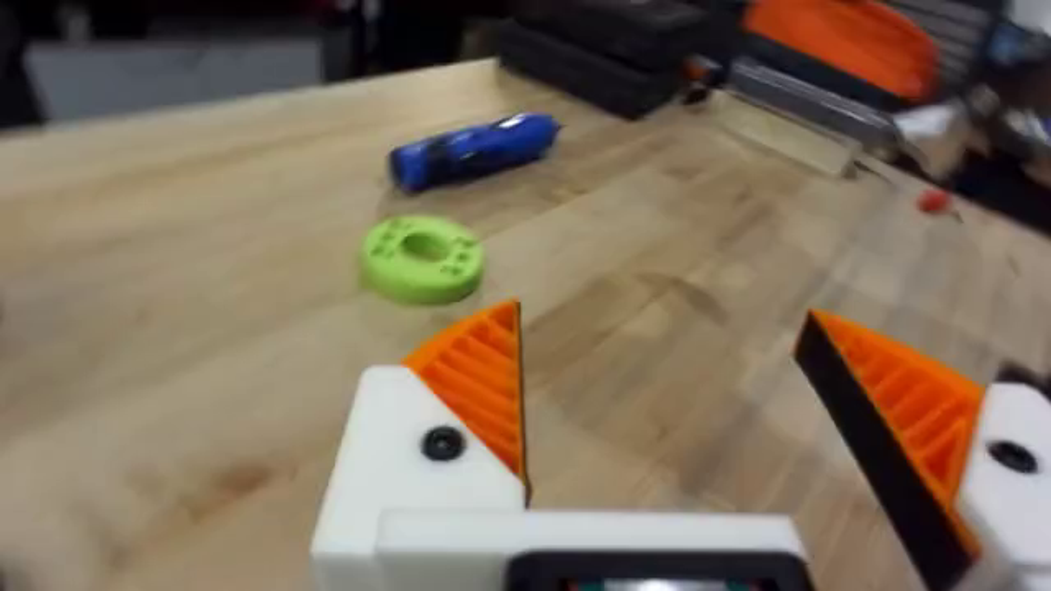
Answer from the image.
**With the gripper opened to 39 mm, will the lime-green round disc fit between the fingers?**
No.

